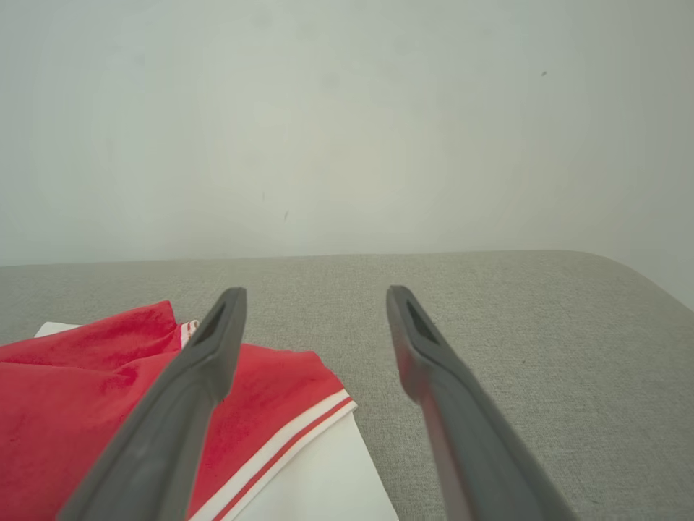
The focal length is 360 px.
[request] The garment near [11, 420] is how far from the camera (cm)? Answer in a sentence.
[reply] The garment near [11, 420] lies at roughly 15.6 centimetres from the camera.
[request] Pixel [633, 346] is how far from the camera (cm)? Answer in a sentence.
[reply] Pixel [633, 346] lies at roughly 29.8 centimetres from the camera.
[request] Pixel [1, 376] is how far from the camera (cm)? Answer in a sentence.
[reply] Pixel [1, 376] lies at roughly 16.7 centimetres from the camera.
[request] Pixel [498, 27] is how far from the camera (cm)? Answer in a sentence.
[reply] Pixel [498, 27] lies at roughly 45.5 centimetres from the camera.
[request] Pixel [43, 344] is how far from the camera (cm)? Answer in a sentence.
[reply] Pixel [43, 344] lies at roughly 23.3 centimetres from the camera.
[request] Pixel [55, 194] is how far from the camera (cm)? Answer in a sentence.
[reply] Pixel [55, 194] lies at roughly 56.0 centimetres from the camera.
